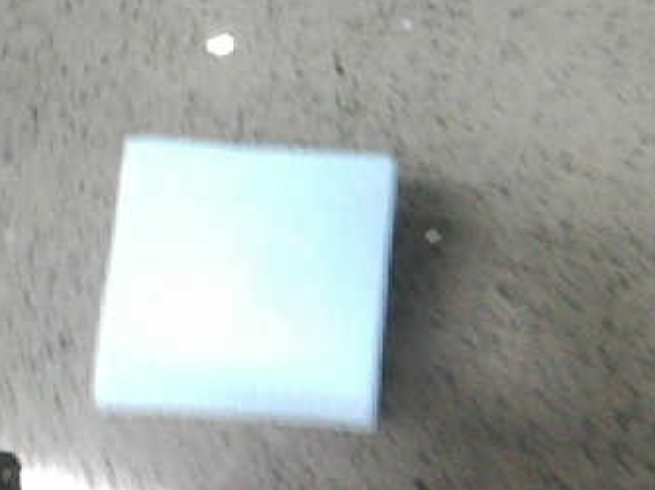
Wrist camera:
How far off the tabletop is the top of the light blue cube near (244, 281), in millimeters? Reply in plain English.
The top of the light blue cube near (244, 281) is 63 millimeters above the tabletop.
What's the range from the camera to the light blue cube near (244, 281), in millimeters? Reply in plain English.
The camera is separated from the light blue cube near (244, 281) by 200 millimeters.
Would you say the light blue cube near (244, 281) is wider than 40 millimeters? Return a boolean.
true
